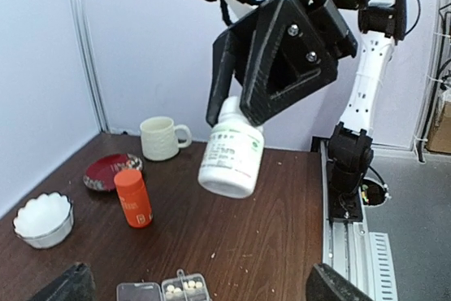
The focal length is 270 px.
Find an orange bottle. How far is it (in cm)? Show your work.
Location: (132, 198)
Opposite edges: (120, 202), (148, 194)
Size in the image = sqrt((148 - 120)^2 + (202 - 194)^2) = 29 px
Physical size ≈ 5.3 cm
Depth = focal length * physical size / size in the image = 270 * 5.3 / 29 = 49.3 cm
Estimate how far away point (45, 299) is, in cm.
6.3
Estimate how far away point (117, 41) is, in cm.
79.6
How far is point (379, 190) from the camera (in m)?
0.51
